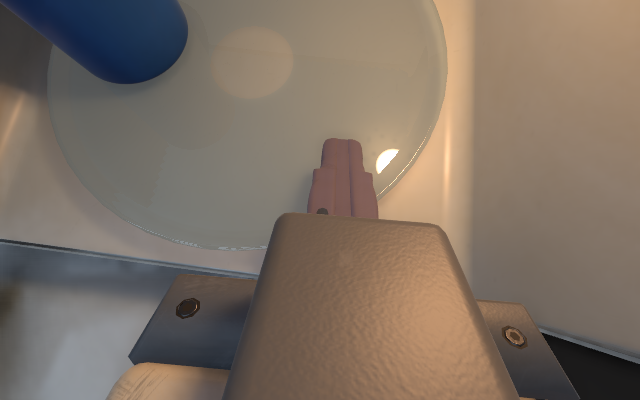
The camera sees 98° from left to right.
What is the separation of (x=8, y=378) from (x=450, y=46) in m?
0.40

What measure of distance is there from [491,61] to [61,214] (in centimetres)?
28.4

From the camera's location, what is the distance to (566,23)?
111mm

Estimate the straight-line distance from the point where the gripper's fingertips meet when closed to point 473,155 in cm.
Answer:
8.3

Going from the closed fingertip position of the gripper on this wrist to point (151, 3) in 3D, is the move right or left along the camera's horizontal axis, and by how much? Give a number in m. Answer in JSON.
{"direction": "left", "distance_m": 0.105}

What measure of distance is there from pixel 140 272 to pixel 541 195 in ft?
0.83

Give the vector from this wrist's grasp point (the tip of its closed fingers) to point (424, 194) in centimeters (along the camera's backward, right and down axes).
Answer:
(-1.5, 5.5, 2.5)

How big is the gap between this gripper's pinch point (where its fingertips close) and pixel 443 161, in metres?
0.07

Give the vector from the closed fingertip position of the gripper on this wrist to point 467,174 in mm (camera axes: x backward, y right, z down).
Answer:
(-9, 80, 13)

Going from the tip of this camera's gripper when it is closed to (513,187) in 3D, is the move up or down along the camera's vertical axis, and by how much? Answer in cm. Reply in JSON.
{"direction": "down", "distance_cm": 2.3}

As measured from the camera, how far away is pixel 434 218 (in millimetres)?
178

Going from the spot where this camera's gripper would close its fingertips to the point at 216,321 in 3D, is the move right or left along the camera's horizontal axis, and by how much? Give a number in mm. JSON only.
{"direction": "left", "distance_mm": 34}

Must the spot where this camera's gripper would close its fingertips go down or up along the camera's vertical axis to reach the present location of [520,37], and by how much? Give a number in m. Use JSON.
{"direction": "up", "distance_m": 0.053}

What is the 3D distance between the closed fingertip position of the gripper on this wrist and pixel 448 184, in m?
0.07

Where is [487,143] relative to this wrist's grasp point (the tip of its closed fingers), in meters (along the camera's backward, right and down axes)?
(0.007, 0.083, -0.004)

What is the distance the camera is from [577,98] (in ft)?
0.33

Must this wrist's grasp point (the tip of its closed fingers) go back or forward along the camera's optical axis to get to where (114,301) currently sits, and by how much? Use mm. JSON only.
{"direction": "forward", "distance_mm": 42}

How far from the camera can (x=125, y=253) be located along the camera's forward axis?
0.574 feet

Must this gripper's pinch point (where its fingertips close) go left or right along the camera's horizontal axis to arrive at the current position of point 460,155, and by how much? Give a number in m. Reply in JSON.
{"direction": "right", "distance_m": 0.079}

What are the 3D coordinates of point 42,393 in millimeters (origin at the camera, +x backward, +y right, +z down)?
(-195, -194, 135)
